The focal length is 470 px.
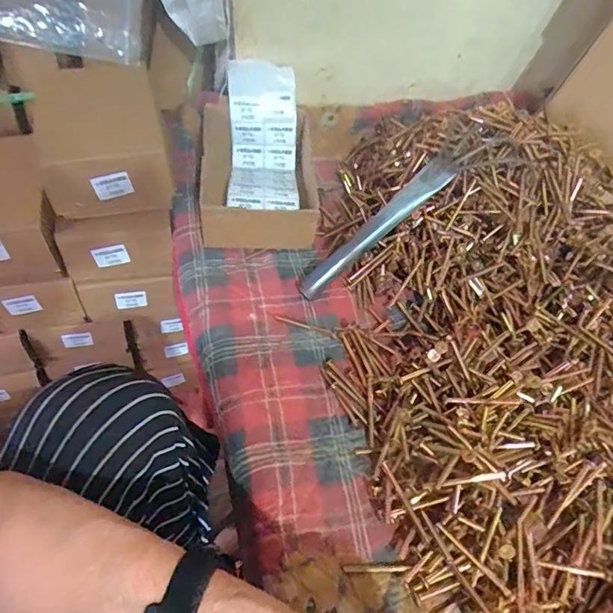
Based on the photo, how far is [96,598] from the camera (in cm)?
26.4

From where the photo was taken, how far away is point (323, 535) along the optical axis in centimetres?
37.8

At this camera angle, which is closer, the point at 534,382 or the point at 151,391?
the point at 151,391

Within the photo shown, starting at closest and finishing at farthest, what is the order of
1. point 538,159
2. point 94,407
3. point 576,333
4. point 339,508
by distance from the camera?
point 94,407 < point 339,508 < point 576,333 < point 538,159

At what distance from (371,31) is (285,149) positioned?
21.0 centimetres

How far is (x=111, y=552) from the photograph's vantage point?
0.274 metres

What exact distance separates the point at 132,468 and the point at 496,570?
0.290m

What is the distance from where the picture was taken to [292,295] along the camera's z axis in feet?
1.768

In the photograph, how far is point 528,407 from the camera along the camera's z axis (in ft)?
1.465

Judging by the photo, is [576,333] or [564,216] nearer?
[576,333]

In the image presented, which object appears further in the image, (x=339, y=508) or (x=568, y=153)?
(x=568, y=153)

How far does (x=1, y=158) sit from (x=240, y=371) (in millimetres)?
415

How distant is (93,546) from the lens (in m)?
0.274

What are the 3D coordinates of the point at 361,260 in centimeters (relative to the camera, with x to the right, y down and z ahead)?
(6.6, -5.5, 56.0)

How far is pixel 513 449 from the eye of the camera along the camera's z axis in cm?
42.5

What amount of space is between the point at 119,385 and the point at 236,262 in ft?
0.779

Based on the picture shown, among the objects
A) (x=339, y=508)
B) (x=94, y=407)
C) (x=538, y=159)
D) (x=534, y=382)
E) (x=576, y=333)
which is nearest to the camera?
(x=94, y=407)

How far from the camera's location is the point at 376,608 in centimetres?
35.1

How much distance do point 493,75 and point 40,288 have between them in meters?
0.759

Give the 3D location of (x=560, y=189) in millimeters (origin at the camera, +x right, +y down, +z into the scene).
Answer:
(312, -144, 576)

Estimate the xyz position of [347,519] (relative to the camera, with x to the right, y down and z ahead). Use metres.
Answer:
(0.034, 0.176, 0.386)

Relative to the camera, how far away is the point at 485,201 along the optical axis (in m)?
0.572

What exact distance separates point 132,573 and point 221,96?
1.792 feet
